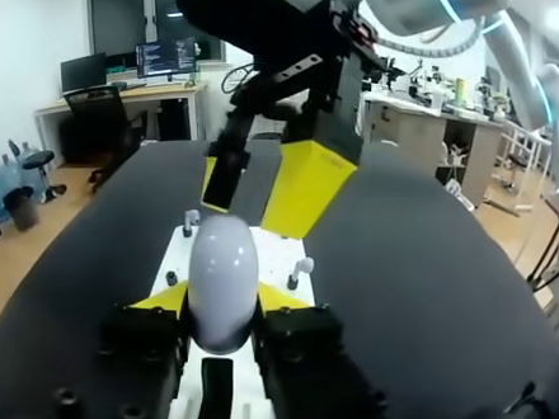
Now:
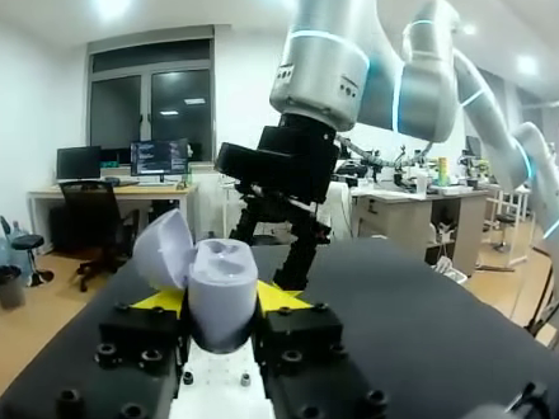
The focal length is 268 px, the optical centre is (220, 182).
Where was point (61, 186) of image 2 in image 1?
[67, 97]
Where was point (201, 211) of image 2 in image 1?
[211, 108]
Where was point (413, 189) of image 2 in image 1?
[428, 104]
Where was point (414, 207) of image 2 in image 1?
[428, 122]
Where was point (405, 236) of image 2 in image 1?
[416, 149]
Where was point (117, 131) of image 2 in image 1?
[122, 34]
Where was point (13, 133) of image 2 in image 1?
[13, 57]
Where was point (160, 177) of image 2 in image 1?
[168, 76]
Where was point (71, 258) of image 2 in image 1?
[83, 167]
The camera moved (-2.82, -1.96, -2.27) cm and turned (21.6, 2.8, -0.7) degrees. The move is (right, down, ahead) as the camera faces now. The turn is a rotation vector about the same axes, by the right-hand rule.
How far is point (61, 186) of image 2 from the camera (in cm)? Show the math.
In image 1: (67, 97)
Lens distortion: too large to triangulate
Depth ≈ 173.4 cm
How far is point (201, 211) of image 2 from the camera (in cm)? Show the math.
In image 1: (211, 108)
Lens distortion: small
With the camera's turn undone = (211, 108) rotated by (-21.6, -2.8, 0.7) degrees = (198, 211)
Shift in x = 198 - 201 = -3 px, too small to triangulate
Depth ≈ 275.6 cm
